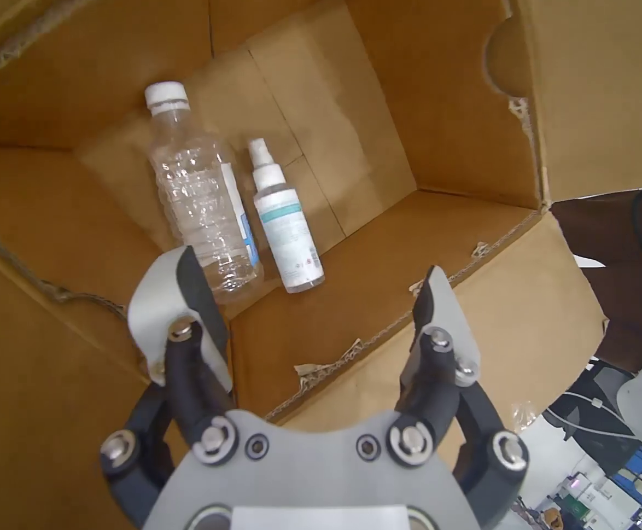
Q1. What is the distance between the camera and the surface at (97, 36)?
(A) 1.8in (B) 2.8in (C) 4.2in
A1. C

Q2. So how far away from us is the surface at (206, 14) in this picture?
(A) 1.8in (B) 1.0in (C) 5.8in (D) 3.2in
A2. C

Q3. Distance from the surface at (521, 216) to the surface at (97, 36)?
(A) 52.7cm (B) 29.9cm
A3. B

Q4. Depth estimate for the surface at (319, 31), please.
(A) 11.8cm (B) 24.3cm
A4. B

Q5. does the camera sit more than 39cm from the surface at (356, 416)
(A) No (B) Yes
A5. A

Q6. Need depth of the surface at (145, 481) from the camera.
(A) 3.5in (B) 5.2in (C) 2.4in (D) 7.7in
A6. C

